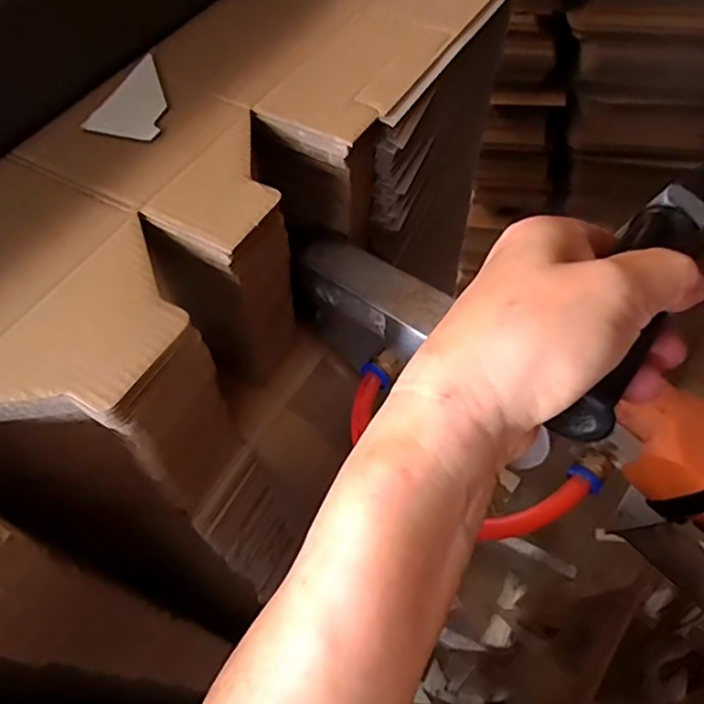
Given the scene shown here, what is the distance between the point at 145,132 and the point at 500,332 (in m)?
0.209

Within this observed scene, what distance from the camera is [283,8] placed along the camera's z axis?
1.156 feet

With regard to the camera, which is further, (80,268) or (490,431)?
(80,268)

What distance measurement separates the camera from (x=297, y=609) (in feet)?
0.599

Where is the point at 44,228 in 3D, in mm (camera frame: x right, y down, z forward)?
(-136, -55, 256)

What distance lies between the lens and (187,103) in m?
0.300

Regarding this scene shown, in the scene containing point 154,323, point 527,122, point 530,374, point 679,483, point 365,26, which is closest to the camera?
point 530,374

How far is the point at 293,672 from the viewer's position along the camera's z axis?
0.176 meters

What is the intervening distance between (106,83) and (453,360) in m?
0.251

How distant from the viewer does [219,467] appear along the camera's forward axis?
1.045 ft

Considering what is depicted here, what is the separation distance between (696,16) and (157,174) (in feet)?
2.621

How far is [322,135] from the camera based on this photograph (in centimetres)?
28.5

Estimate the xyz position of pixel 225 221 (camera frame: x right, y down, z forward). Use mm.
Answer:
(-55, -57, 252)

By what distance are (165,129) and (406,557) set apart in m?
0.235

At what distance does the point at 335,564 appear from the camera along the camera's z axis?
179 mm

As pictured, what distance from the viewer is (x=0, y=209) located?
26.4cm

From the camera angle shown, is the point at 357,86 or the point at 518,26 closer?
the point at 357,86

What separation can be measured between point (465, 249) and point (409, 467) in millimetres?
1111

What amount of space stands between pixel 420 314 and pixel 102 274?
0.149m

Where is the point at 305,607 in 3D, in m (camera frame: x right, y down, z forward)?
(-0.014, 0.080, 0.181)

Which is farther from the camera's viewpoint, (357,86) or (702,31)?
(702,31)

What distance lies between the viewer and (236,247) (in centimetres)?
24.7

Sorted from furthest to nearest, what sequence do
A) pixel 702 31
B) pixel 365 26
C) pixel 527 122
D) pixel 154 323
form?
pixel 527 122, pixel 702 31, pixel 365 26, pixel 154 323
